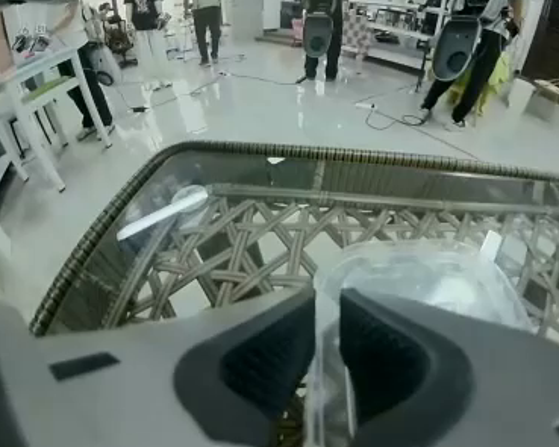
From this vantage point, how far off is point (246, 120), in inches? 66.0 inches or so.
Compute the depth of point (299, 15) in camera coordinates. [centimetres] I'd say 493.5 centimetres.
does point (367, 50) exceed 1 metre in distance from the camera Yes
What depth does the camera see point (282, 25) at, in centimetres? The camera is 489.1 centimetres from point (282, 25).
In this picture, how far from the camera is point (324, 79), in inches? About 90.0 inches from the camera.
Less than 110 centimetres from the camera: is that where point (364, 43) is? No
